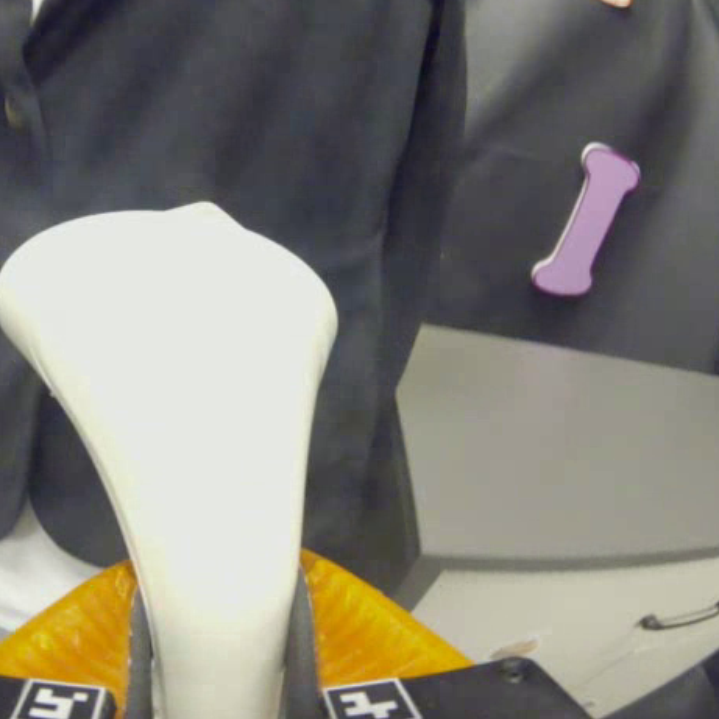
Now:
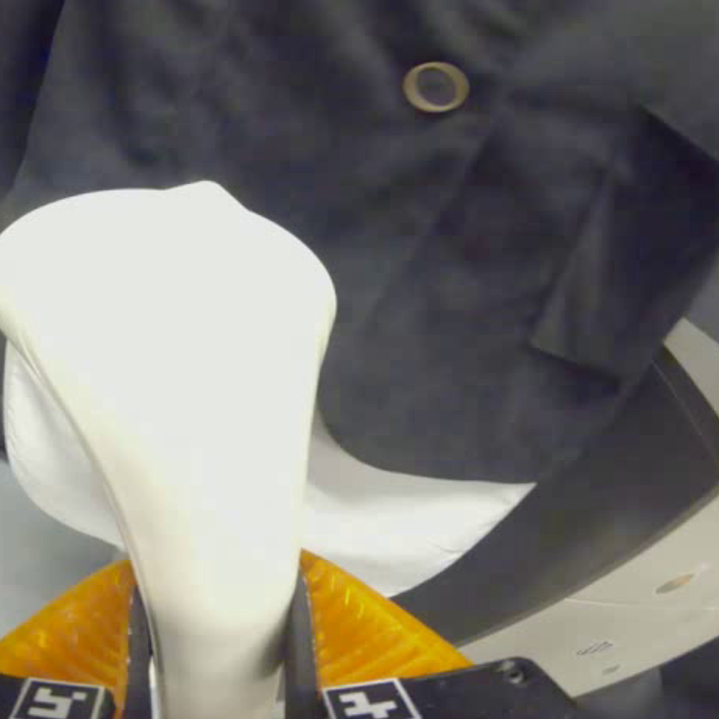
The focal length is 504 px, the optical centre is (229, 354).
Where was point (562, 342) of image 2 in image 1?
hidden
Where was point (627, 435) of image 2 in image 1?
[365, 536]
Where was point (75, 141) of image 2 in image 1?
out of view
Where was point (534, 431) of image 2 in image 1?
hidden
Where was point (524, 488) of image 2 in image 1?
hidden
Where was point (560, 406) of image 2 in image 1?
hidden
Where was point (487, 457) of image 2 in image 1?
hidden
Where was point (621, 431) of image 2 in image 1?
[358, 532]
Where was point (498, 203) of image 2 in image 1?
hidden
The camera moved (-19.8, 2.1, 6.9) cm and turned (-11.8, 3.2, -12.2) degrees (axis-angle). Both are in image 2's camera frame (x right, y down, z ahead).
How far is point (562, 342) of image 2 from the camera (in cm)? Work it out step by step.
In image 1: hidden, so can't triangulate
Depth ≈ 20.7 cm
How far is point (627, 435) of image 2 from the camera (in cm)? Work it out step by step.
In image 1: (365, 536)
Lens distortion: too large to triangulate
Depth ≈ 22.8 cm
